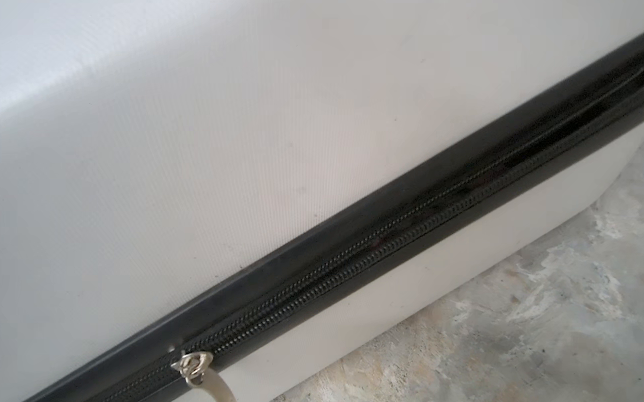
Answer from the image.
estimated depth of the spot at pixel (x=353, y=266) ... 0.12 m
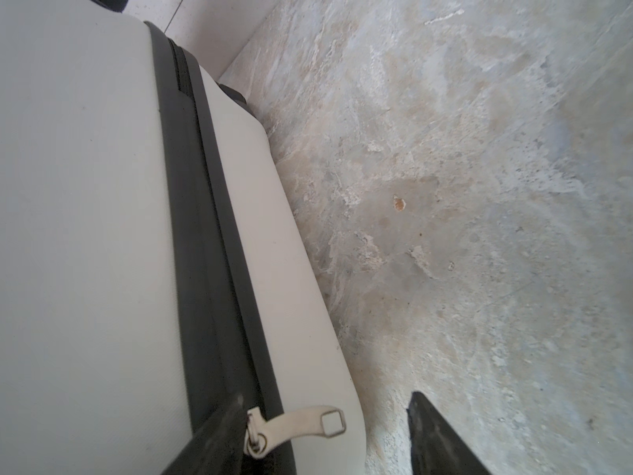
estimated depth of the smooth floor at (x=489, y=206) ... 0.15 m
